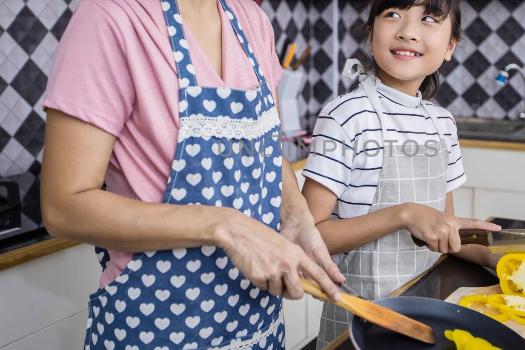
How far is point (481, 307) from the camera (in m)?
0.956
